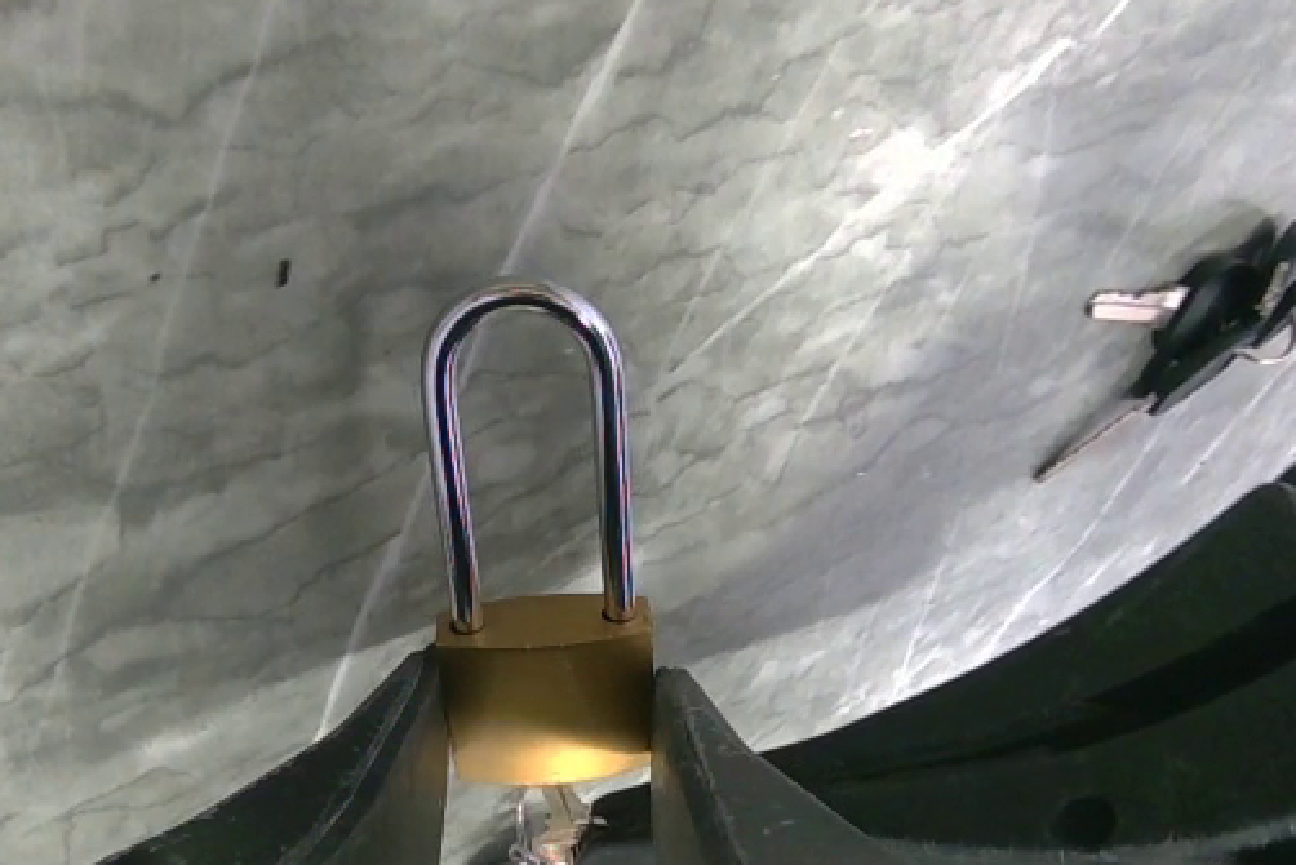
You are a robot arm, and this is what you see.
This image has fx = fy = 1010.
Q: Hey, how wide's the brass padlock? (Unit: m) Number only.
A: 0.025
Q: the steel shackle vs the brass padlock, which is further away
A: brass padlock
